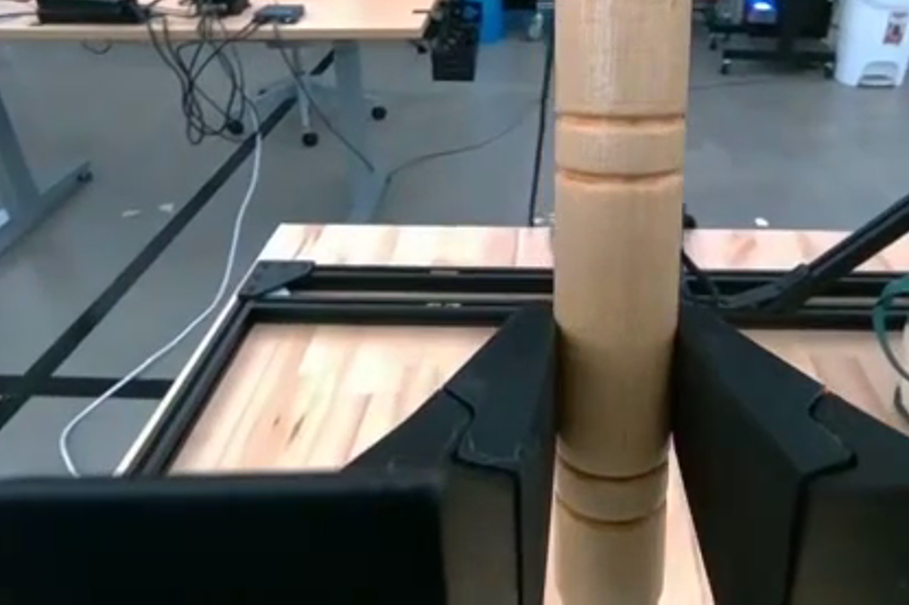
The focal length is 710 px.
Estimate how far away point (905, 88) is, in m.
3.786
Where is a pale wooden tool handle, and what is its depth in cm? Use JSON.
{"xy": [619, 16], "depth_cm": 8.7}
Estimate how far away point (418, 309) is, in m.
0.690
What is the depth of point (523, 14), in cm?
439.2
